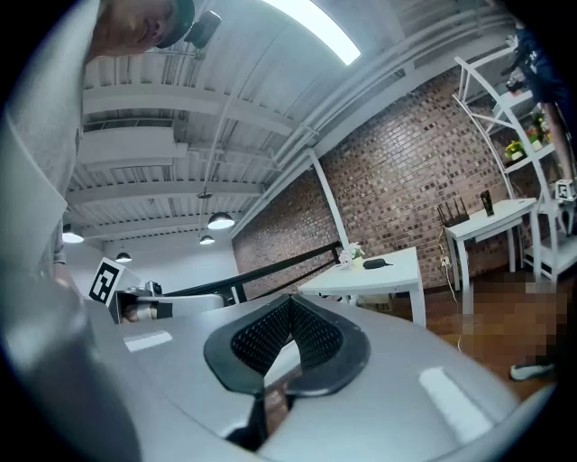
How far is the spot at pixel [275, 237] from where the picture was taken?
335.6 centimeters.
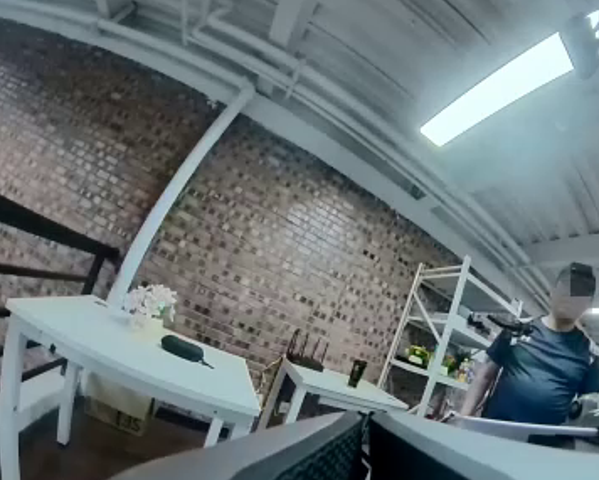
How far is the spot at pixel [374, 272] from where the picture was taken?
214.3 centimeters.
